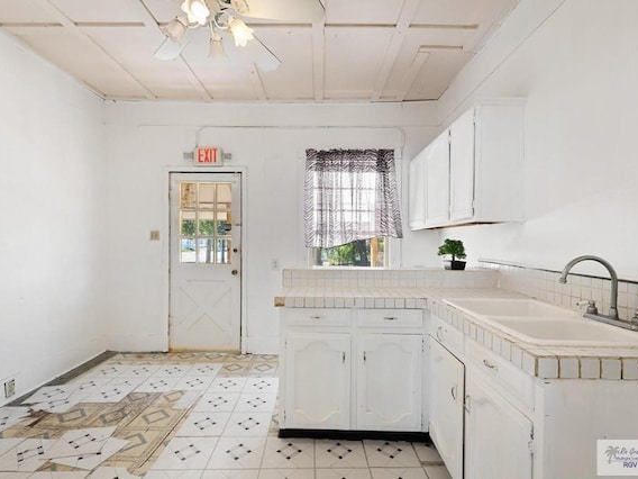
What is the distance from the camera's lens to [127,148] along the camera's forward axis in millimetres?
4012

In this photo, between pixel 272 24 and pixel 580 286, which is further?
pixel 272 24

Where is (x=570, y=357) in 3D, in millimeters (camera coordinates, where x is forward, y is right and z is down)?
(1085, 751, 351)

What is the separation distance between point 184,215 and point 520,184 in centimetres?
328

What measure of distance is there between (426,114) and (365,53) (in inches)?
51.5

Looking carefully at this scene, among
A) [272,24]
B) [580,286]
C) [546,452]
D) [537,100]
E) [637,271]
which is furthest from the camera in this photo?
[272,24]

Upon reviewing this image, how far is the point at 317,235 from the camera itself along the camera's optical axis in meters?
3.96

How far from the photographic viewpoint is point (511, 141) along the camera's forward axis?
2.25m

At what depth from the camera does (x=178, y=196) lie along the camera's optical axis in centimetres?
405

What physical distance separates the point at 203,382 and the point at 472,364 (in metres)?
2.41

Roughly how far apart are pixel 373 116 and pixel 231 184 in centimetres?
174

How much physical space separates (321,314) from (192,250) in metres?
2.32

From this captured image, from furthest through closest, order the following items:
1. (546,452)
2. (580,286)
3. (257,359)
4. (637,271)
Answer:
1. (257,359)
2. (580,286)
3. (637,271)
4. (546,452)

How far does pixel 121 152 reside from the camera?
13.2ft

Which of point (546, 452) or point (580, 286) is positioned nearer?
point (546, 452)

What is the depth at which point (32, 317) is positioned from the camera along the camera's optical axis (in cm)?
295

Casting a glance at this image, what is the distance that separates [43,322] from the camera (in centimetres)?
308

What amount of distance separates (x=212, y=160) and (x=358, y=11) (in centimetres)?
220

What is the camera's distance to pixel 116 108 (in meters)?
4.01

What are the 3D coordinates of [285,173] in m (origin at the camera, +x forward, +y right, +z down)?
(4.01, -0.36, -0.72)

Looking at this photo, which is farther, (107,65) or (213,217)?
(213,217)

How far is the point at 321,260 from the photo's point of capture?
413 cm

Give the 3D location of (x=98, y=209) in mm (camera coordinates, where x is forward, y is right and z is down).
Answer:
(3886, -2344, -317)
